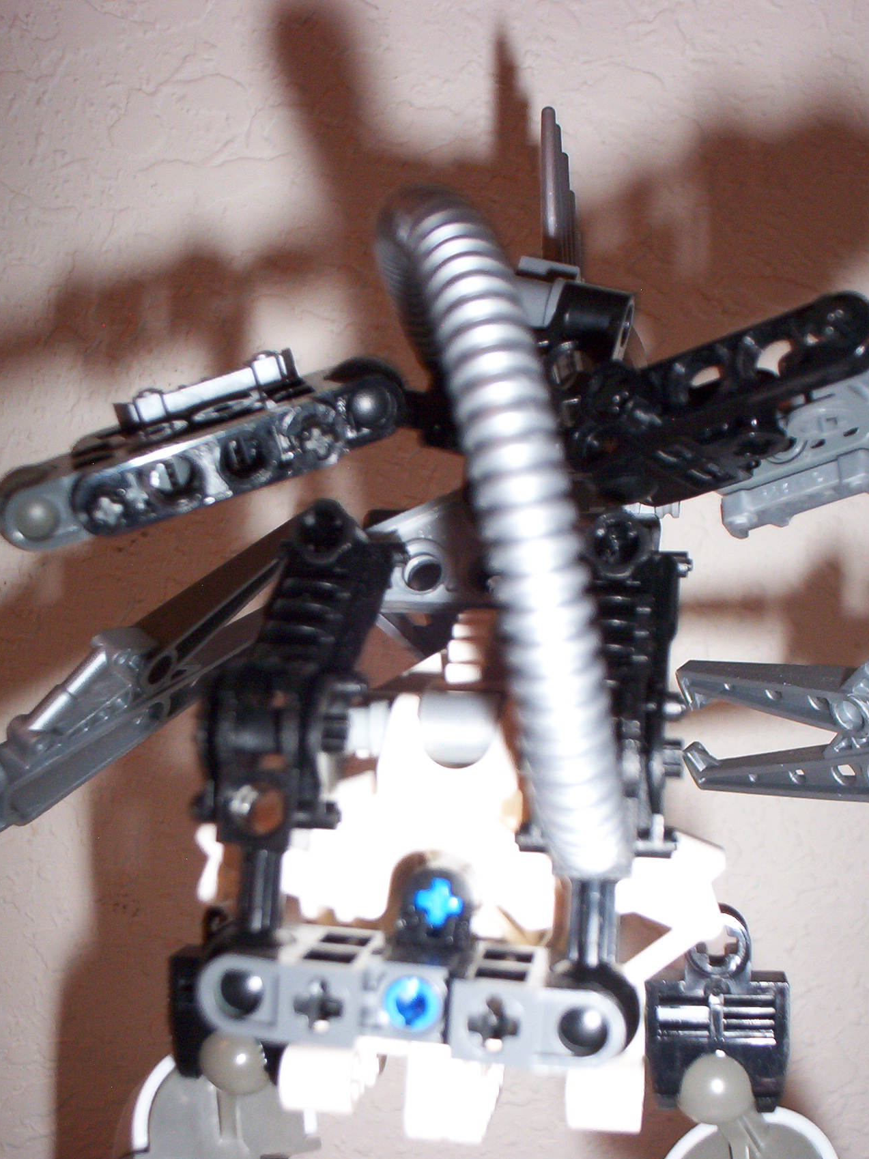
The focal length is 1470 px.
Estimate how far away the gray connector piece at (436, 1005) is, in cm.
14.2
